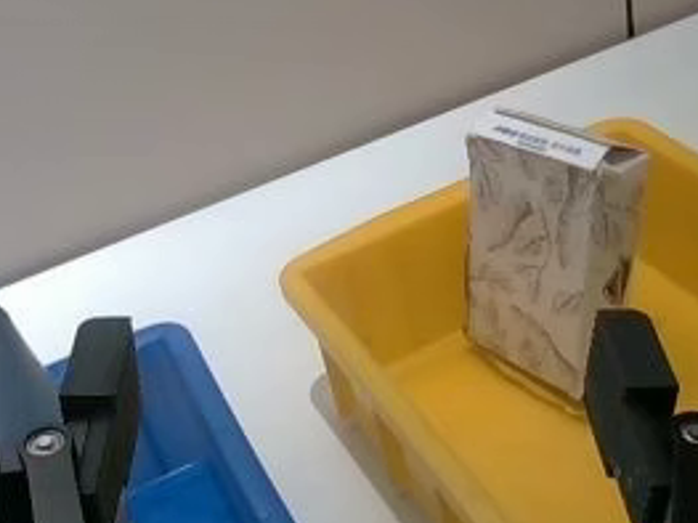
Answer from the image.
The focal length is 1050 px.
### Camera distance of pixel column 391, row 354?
~18 inches

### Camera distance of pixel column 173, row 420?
~17 inches

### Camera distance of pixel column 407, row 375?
~18 inches

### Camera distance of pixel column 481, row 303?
~18 inches

